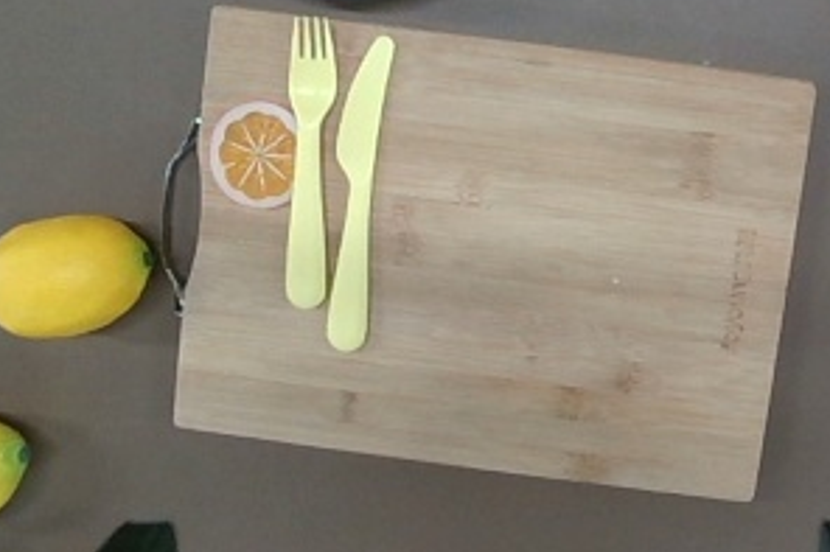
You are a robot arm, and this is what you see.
Of the two upright gridlines in a rule-of-thirds overlay, which one, right or left, is closer to the wooden cutting board seen at (581, 208)? right
Dragging the orange seen at (253, 138) to the left in the image: away from the centre or toward the centre? away from the centre
